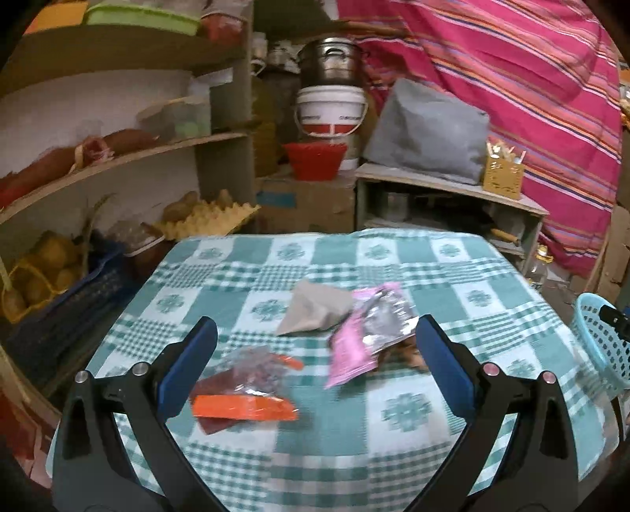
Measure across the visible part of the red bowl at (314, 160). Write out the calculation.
Real span ~ 18.3 cm
Edge pixels: (290, 162), (342, 160)
Span in pixels = sqrt((342 - 290)**2 + (162 - 160)**2) = 52 px
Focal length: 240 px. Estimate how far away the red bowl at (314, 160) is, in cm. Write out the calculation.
Distance = focal length * real span / span in pixels = 240 * 18.3 / 52 = 84.5 cm
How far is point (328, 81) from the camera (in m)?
0.81
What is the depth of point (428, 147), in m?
0.77
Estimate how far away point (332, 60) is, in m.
0.75
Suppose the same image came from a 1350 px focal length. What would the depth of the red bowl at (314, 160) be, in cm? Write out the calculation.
Distance = focal length * real span / span in pixels = 1350 * 18.3 / 52 = 475.1 cm
